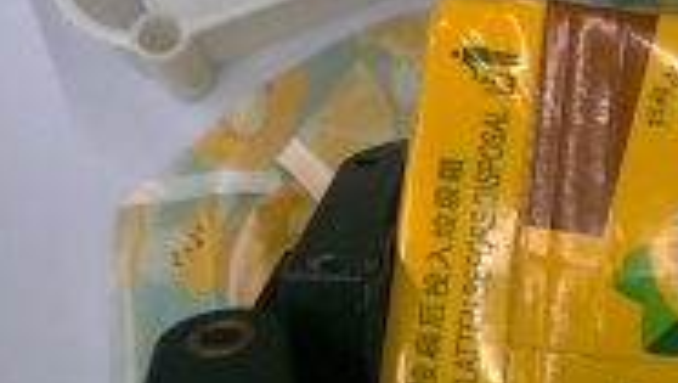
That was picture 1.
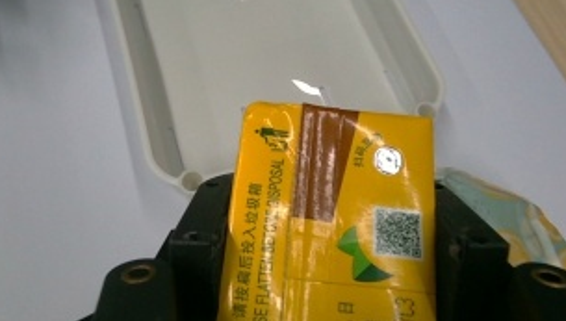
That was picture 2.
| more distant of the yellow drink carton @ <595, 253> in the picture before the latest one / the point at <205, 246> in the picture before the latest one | The point at <205, 246> in the picture before the latest one |
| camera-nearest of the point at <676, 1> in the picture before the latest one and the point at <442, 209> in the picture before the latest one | The point at <442, 209> in the picture before the latest one |
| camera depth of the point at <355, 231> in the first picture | 0.08 m |
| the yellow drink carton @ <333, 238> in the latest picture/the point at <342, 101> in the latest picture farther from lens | The point at <342, 101> in the latest picture |
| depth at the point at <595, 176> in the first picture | 0.08 m |
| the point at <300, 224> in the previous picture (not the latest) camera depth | 0.21 m |
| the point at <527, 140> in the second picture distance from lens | 0.32 m |
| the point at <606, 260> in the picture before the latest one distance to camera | 0.08 m |
